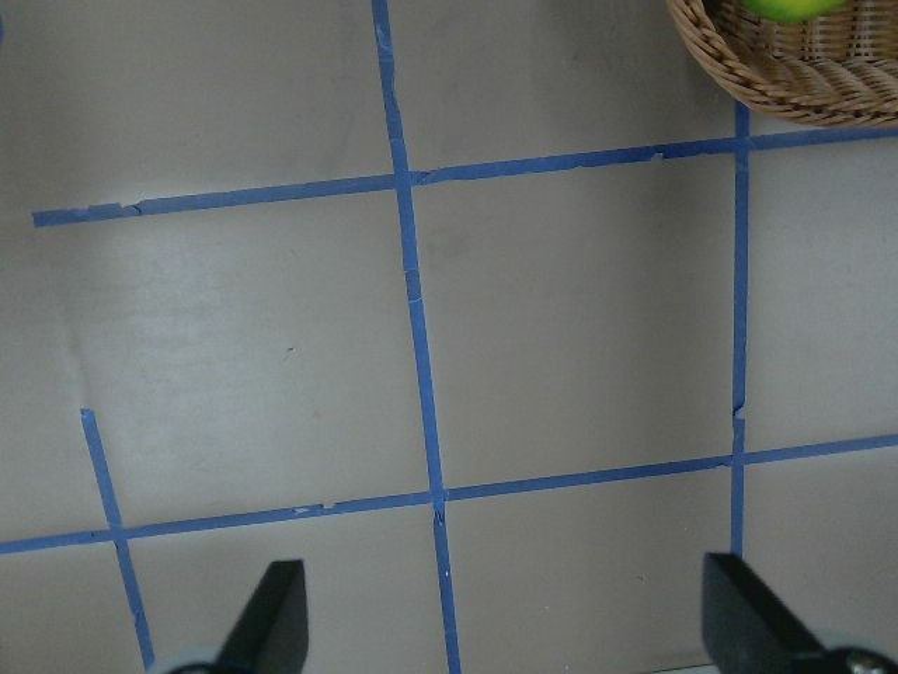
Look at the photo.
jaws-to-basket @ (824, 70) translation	226 mm to the right, 199 mm up, 281 mm forward.
